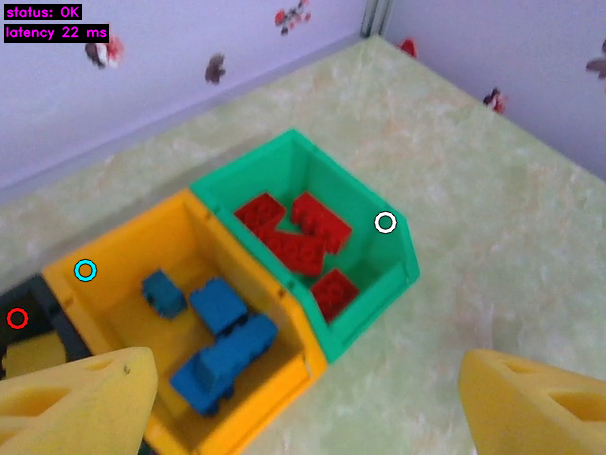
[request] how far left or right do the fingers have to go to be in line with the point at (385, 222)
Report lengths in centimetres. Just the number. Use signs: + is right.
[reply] +6.6
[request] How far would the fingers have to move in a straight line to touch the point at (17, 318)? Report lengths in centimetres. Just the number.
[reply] 26.2
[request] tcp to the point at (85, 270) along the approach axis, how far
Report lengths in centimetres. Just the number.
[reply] 15.2
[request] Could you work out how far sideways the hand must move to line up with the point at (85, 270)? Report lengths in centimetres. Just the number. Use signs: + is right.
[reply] -16.6
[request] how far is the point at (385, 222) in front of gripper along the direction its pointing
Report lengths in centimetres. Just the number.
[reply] 22.0
